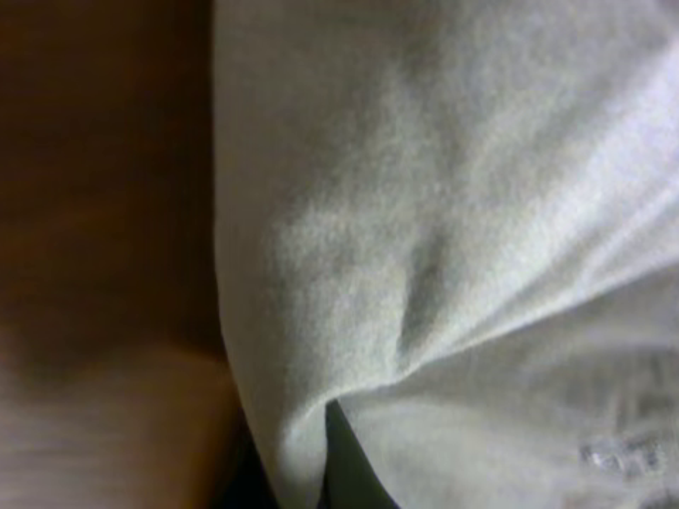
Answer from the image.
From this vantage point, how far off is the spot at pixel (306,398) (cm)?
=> 9.2 cm or so.
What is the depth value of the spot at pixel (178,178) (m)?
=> I'd estimate 0.078 m.
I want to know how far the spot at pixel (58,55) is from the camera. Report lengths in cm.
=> The spot at pixel (58,55) sits about 6.3 cm away.
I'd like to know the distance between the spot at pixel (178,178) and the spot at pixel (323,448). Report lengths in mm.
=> approx 50 mm
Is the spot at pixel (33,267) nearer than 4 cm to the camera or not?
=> No.
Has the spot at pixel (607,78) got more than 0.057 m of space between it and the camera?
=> Yes.
